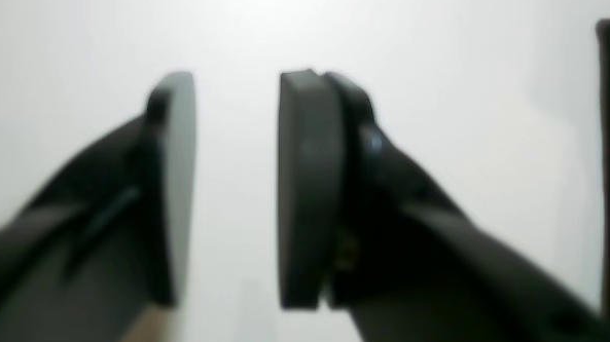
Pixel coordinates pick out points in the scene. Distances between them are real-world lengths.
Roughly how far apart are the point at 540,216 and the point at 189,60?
0.130 meters

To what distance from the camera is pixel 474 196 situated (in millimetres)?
194

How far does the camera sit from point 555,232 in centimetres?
20.3

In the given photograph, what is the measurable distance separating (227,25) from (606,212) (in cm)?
14.7

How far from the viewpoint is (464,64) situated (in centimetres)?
19.6

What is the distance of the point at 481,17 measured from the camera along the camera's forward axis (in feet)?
0.654

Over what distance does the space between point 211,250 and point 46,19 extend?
8.6 cm

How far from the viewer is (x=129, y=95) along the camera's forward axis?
16.4cm

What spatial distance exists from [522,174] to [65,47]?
0.155m

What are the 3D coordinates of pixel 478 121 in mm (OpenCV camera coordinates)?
(58, -17, 196)

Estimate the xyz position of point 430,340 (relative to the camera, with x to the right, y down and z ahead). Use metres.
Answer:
(0.016, 0.022, 0.076)

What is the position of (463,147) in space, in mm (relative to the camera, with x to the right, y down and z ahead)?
(52, -8, 194)

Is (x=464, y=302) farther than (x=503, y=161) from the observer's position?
No

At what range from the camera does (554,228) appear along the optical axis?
203mm

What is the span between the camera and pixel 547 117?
20.4cm

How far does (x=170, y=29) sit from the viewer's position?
0.168m

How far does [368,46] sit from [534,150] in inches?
2.70

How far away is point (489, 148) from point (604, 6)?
0.239ft

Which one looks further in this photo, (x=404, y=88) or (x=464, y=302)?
(x=404, y=88)

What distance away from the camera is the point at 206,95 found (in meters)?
0.170

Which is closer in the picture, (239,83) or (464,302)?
(464,302)
